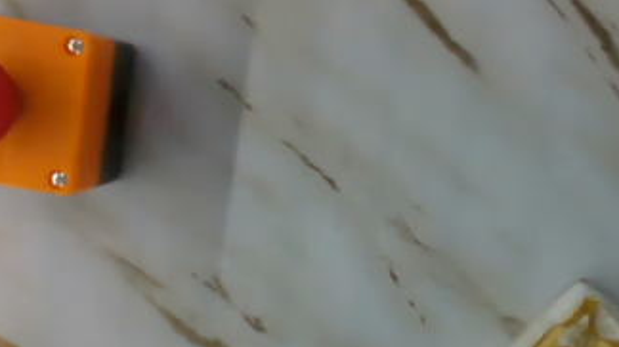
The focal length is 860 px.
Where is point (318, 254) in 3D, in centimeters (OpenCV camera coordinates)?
(0.4, 4.2, 44.6)

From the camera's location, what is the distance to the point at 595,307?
404 mm

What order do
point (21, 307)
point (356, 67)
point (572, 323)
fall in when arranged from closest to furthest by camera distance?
point (572, 323) → point (356, 67) → point (21, 307)

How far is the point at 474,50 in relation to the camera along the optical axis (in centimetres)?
42.9

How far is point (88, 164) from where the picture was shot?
1.331 feet

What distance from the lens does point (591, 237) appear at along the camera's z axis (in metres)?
0.429

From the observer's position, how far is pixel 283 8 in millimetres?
438

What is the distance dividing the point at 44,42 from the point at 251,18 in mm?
102

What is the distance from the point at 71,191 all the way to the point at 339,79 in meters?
0.139

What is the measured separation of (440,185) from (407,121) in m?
0.037

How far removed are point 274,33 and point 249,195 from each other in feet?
0.272

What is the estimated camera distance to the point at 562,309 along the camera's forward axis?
41.9cm

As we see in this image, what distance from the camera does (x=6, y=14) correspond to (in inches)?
17.86

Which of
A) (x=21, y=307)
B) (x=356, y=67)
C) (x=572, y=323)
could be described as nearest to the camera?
(x=572, y=323)

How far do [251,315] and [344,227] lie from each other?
68mm

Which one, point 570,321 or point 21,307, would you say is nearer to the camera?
point 570,321

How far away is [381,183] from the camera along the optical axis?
439 millimetres

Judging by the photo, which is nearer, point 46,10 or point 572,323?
point 572,323

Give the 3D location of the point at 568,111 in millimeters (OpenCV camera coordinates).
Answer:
(130, -31, 426)

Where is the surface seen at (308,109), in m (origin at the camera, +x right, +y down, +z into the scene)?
(0.000, -0.032, 0.441)

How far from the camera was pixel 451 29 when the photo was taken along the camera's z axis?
0.429 metres

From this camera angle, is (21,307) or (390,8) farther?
(21,307)

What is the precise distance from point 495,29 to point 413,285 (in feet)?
0.447
